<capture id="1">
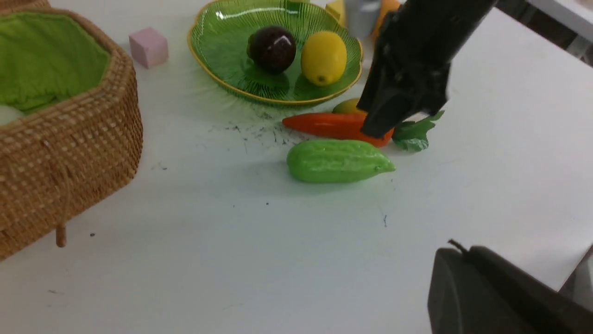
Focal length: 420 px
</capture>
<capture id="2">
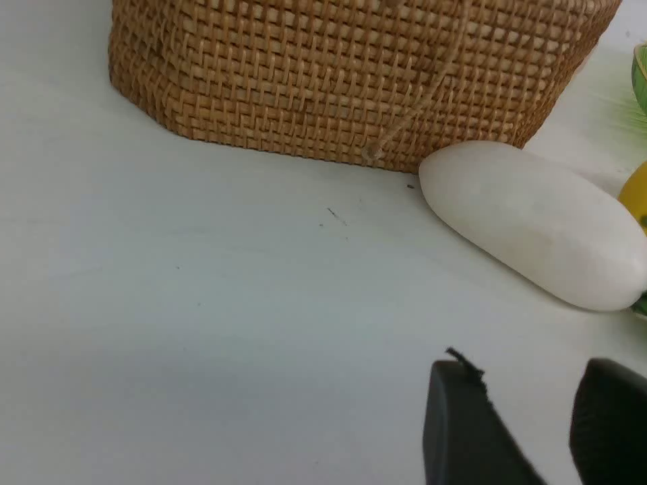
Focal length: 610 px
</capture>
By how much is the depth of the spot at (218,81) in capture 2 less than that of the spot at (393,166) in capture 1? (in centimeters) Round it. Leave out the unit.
20
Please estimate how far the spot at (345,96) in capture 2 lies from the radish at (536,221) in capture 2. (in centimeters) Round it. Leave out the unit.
11
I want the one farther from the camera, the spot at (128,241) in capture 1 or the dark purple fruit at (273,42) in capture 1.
dark purple fruit at (273,42) in capture 1
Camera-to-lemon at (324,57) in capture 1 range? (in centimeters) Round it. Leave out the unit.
56
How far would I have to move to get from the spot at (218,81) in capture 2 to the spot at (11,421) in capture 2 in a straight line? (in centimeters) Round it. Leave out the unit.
18
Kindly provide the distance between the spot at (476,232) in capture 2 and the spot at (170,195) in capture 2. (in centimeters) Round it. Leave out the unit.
16
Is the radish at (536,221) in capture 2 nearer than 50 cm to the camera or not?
Yep
